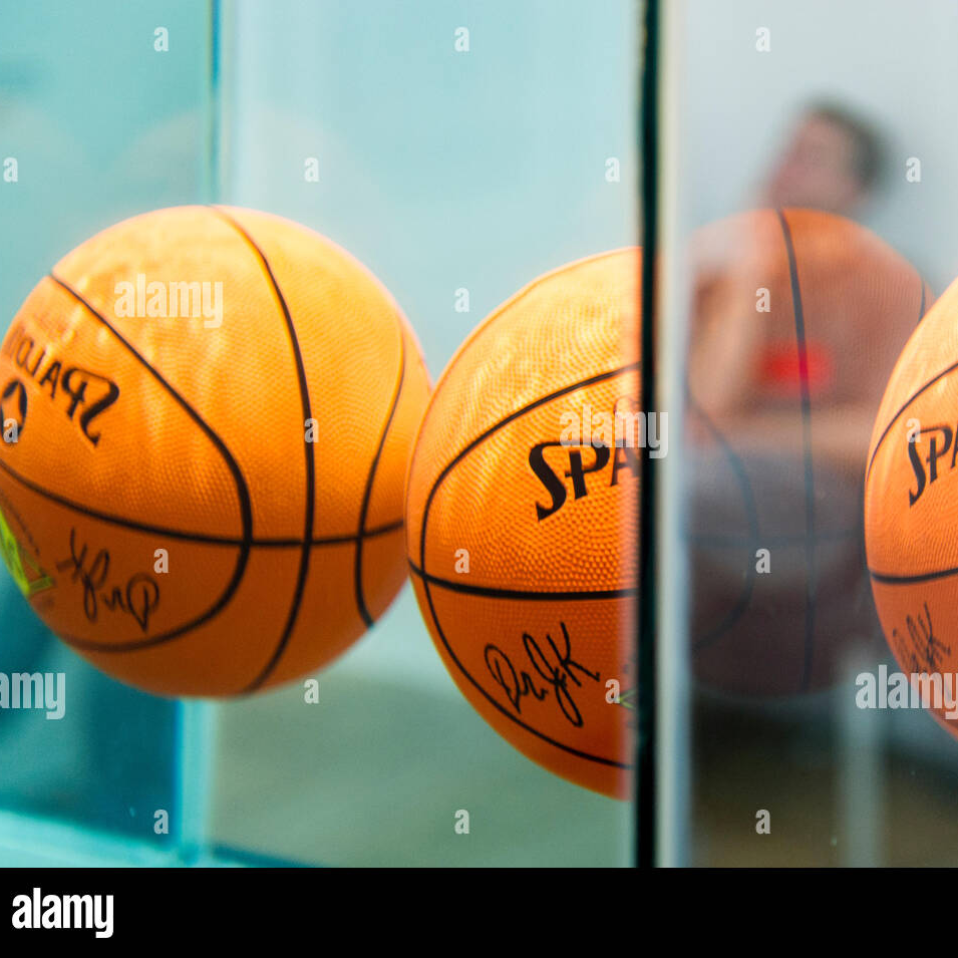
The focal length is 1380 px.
Guess how far the orange basketball at (x=540, y=519) is from the lens. [cm] No need to be exact. Number only. -> 59
